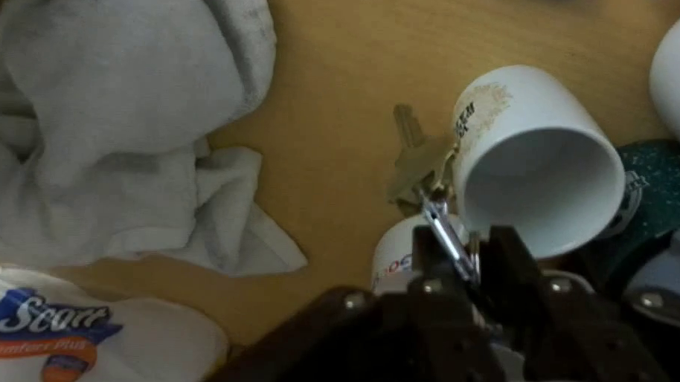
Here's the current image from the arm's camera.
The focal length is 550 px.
- Looking at this photo, what's the depth of the clip seen at [446, 230]?
- Approx. 15.4 centimeters.
- Measure the straight-line distance from the table seen at [345, 30] to the white mug seen at [537, 156].
- Approx. 13.7 centimeters.
- please estimate depth for pixel [264, 302]
- Approx. 42.5 centimeters.
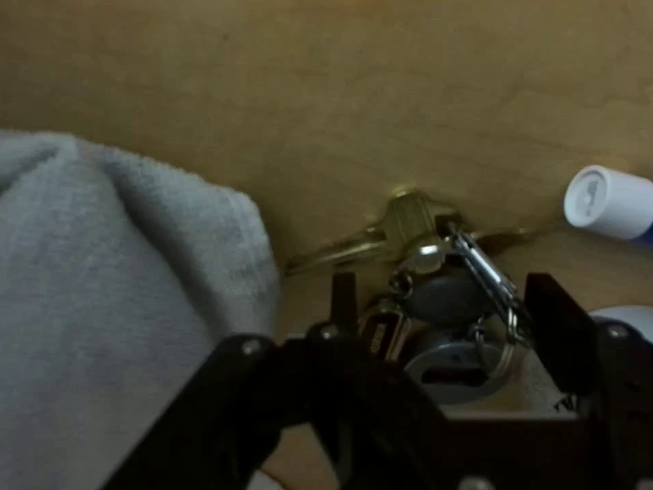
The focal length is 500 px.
- Looking at this photo, what's the depth of the grey cloth seen at [58, 305]?
- Approx. 12.2 centimeters.
- Measure the straight-line distance from the grey cloth seen at [58, 305] to the light brown table seen at [316, 89].
- Approx. 8.5 centimeters.
- please estimate depth for the light brown table seen at [316, 89]
- Approx. 13.6 centimeters.
